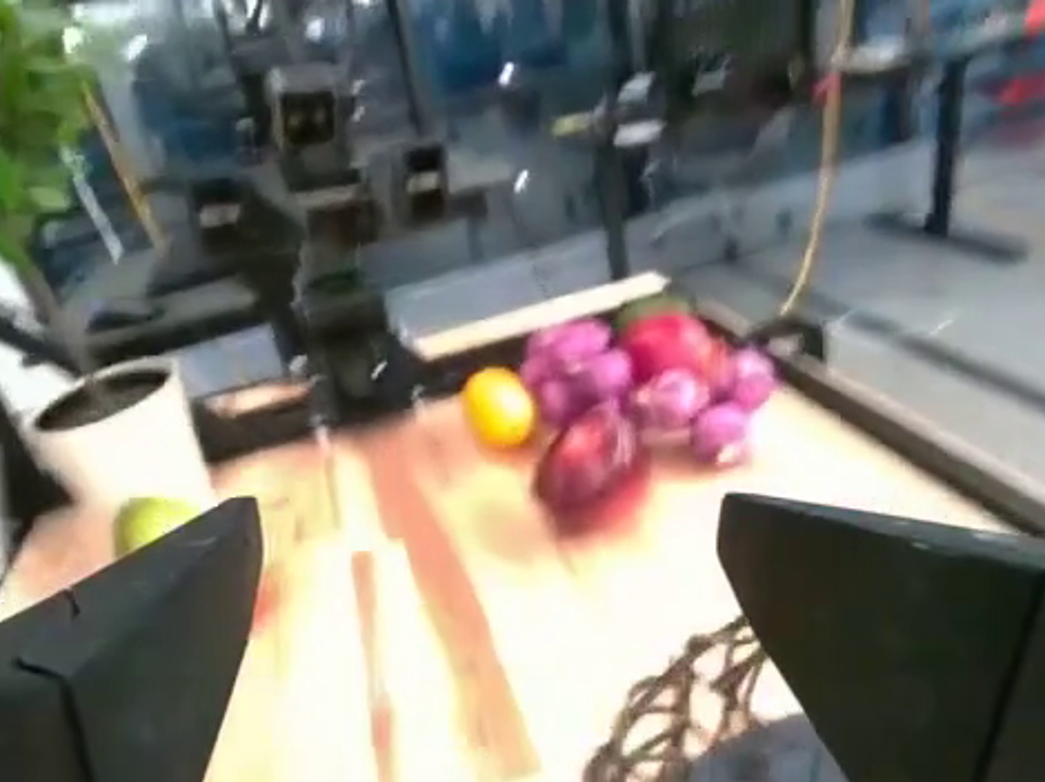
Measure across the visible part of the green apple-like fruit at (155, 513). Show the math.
Real size ≈ 5.4 cm
Endpoints: (116, 533), (179, 502)
Apparent size = √((179 - 116)² + (533 - 502)²) = 70 px
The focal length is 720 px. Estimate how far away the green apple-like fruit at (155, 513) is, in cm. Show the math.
Distance from the camera = focal length × real size / apparent size = 720 × 5.4 / 70 = 55.5 cm
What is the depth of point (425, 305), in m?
3.690
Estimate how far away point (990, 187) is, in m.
3.507
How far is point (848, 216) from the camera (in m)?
3.607
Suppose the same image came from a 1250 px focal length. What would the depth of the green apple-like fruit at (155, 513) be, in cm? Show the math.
Distance from the camera = focal length × real size / apparent size = 1250 × 5.4 / 70 = 96.4 cm
